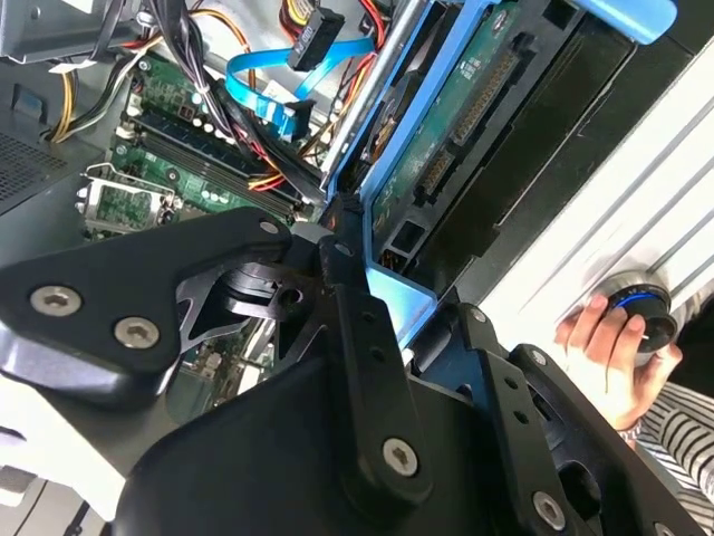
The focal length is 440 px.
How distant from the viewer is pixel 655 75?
0.172 m

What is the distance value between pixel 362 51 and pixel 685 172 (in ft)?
1.013

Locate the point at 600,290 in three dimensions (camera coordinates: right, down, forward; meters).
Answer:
(0.238, 0.024, 0.426)

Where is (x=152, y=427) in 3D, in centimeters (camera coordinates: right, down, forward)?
(-3.0, 2.4, 6.5)

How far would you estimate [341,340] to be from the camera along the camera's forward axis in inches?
3.17

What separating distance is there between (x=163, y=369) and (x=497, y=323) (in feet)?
1.426

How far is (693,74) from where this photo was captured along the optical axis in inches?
13.05

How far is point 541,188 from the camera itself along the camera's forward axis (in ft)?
0.650

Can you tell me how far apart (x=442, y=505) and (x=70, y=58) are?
0.288 m

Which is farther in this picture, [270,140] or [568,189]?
[270,140]

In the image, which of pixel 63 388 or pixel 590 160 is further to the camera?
pixel 590 160

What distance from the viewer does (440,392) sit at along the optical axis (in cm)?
8.9

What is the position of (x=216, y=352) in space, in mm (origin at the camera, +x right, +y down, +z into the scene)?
(-139, 87, 448)

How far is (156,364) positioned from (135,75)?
0.329m

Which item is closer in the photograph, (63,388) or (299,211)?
(63,388)

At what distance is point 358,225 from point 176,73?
0.264 metres

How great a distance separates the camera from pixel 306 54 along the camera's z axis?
16.5cm

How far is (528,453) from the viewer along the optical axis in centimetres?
7.5

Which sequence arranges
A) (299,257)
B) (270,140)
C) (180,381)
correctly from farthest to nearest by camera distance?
(180,381)
(270,140)
(299,257)

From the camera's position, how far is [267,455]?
6.1 centimetres

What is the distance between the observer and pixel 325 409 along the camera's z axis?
0.073m

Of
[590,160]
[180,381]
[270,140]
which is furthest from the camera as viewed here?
[180,381]

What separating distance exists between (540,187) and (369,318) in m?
0.142
